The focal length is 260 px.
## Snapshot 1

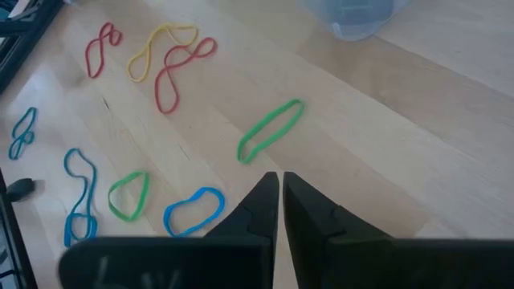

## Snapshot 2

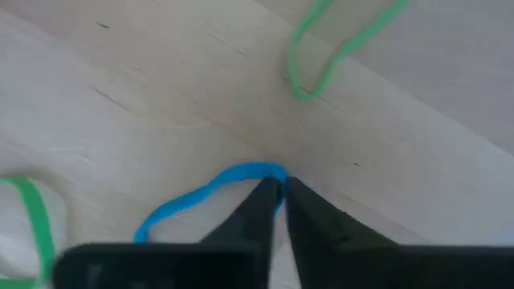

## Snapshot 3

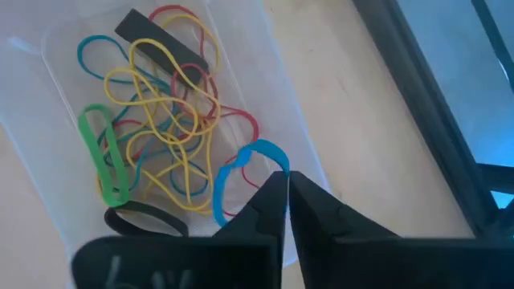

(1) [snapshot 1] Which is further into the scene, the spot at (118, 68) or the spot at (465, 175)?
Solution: the spot at (118, 68)
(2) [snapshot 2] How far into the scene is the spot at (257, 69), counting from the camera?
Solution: 0.09m
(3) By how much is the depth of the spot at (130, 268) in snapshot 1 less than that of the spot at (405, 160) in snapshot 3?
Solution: 0.21m
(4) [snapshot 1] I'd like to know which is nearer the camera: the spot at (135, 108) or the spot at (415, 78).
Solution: the spot at (415, 78)
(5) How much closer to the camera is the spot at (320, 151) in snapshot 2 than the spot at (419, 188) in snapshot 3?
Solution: 0.14m
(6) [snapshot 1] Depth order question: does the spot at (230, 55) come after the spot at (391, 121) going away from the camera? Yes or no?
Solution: yes
